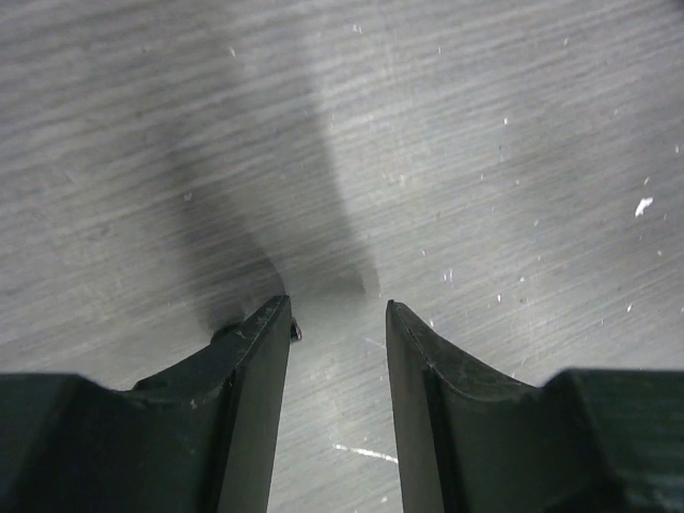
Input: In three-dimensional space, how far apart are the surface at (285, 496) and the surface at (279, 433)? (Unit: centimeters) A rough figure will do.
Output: 4 cm.
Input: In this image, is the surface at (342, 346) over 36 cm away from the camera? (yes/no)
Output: No.
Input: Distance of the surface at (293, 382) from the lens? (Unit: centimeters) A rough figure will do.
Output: 17 cm.
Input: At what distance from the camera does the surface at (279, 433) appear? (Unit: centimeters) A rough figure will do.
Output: 18 cm.
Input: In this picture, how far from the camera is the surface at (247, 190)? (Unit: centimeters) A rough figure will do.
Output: 13 cm.
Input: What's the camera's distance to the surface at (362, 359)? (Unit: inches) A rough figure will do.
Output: 7 in.
